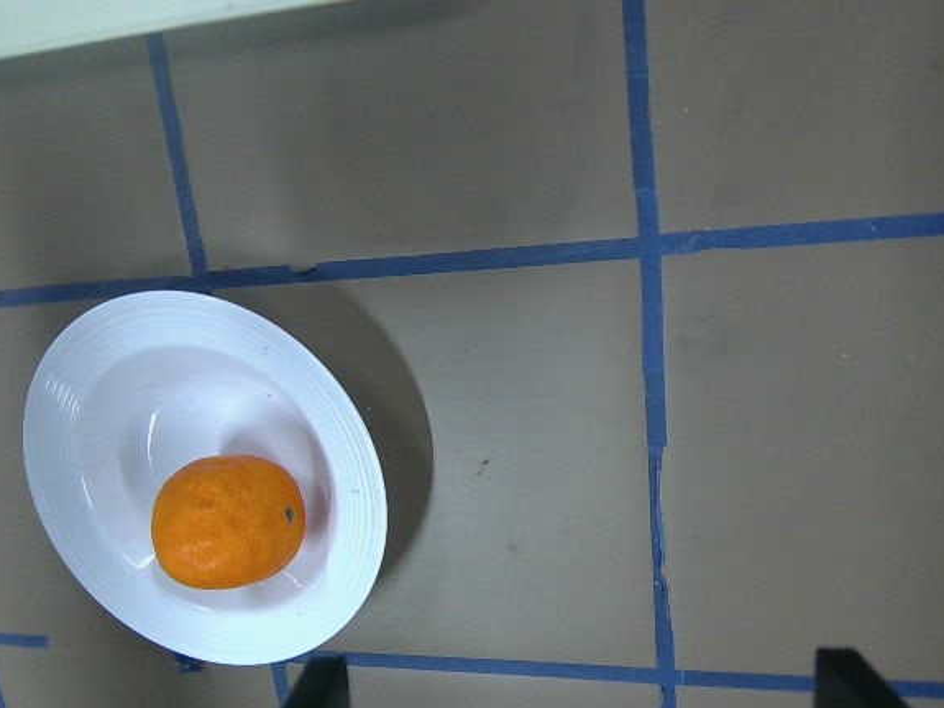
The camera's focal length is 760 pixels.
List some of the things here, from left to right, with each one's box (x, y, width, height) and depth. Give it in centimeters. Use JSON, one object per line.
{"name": "white plate", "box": [23, 291, 363, 374], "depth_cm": 42.4}
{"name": "orange fruit", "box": [151, 455, 154, 135], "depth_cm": 38.1}

